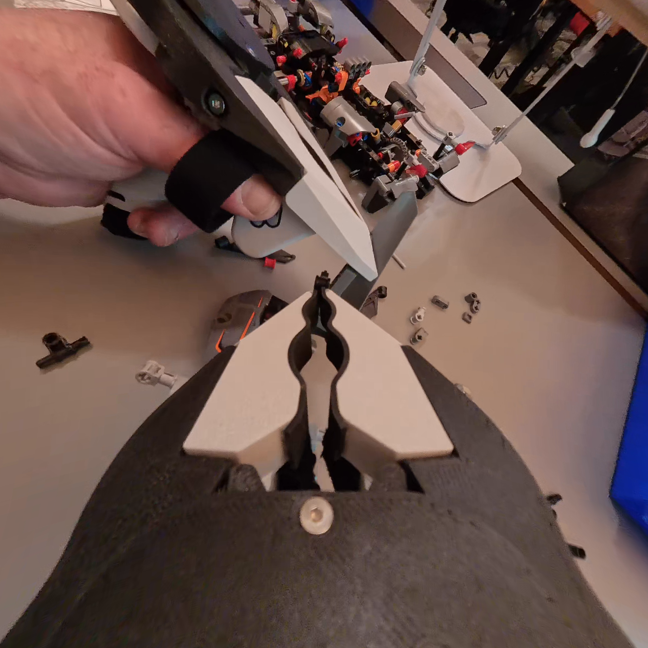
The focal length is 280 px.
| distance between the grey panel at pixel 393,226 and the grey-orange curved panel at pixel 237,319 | 10.1 cm |
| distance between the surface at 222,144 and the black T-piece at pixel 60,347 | 14.0 cm |
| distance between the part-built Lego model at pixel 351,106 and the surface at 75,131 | 24.0 cm |
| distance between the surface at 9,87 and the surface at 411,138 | 30.1 cm |
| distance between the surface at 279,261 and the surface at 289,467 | 14.4 cm |
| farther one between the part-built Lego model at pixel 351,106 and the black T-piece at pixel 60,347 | The part-built Lego model |
